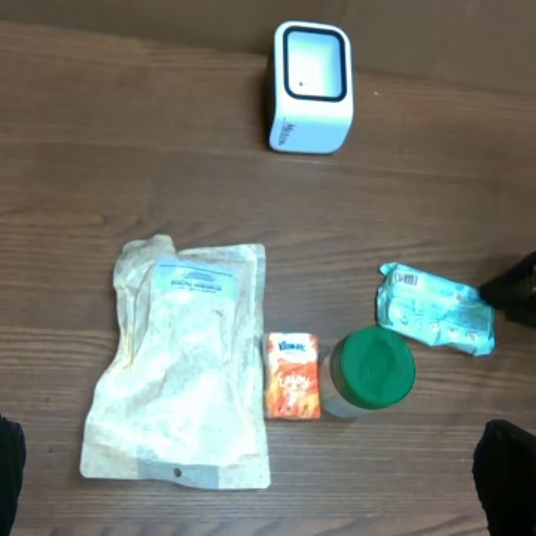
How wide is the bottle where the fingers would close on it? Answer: around 0.080 m
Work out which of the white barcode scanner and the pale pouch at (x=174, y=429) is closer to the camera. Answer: the pale pouch
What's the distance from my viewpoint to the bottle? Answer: around 0.392 m
